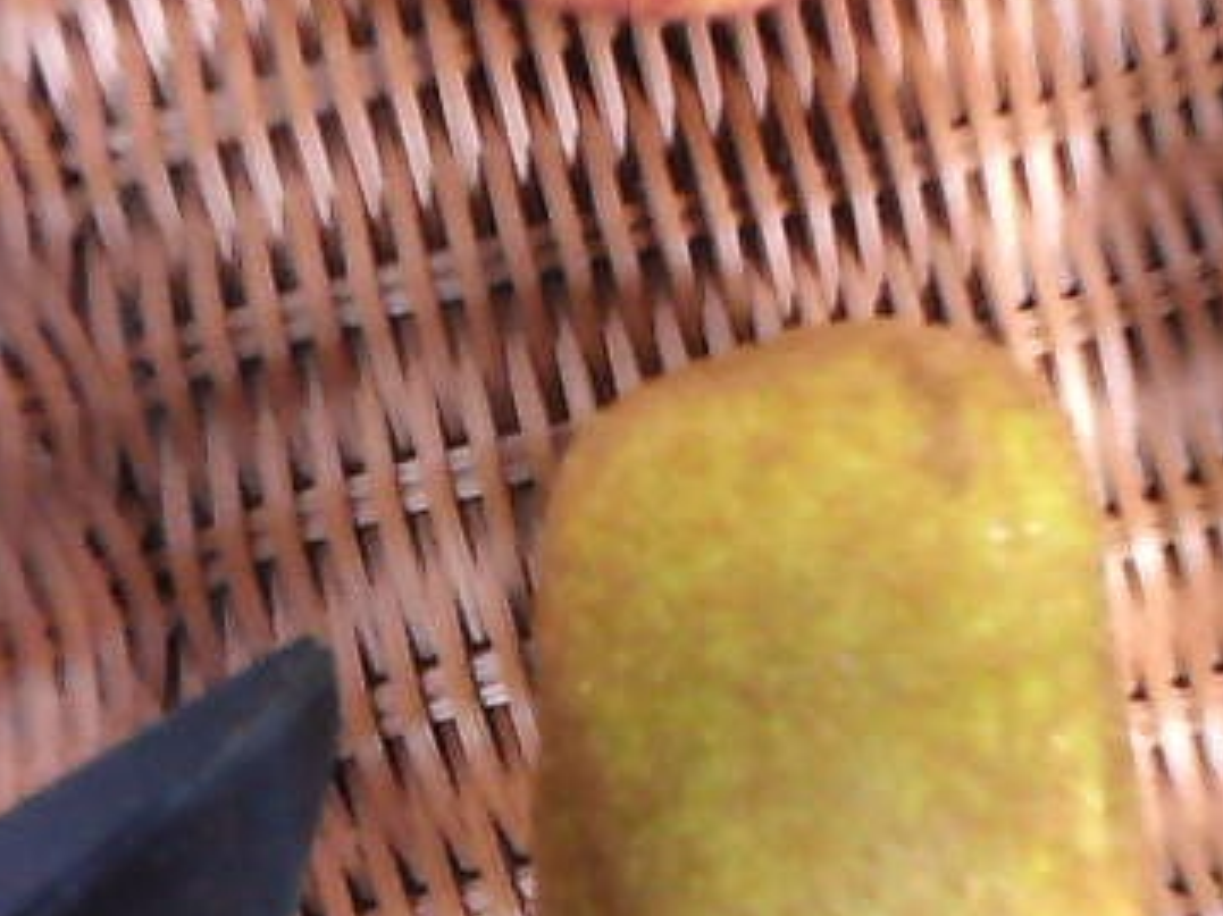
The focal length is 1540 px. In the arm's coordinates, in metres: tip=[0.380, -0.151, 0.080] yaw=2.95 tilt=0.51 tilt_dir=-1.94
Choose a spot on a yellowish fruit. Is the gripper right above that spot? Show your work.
Yellowish fruit: pixel (836, 727)
Spot straight below the gripper: (852, 673)
Offset right in the picture ≈ -0.001 m
Offset up in the picture ≈ -0.003 m
Picture right, in the arm's axes = (cos(yaw), sin(yaw)) = (cos(2.95), sin(2.95)) = (-0.982, 0.190)
Picture up, in the arm's axes = (-sin(yaw), cos(yaw)) = (-0.190, -0.982)
Move = offset right × picture right + offset up × picture up = -0.001 × (-0.982, 0.190) + (-0.003) × (-0.190, -0.982) = (0.002, 0.003) m
Goal = tip + move = (0.380, -0.151) + (0.002, 0.003) = (0.382, -0.148) m
Distance to move = √(0.002² + 0.003²) = 0.004 m
Lined up (within 0.02 m)? 0.004 < 0.02, so yes
